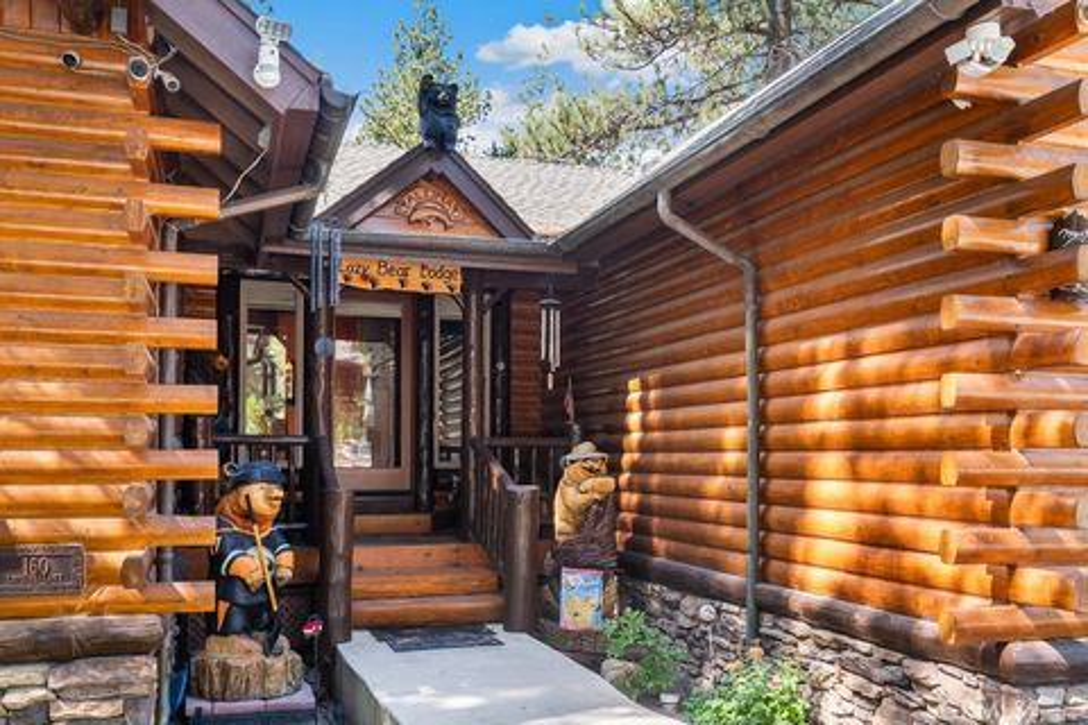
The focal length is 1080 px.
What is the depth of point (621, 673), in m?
8.13
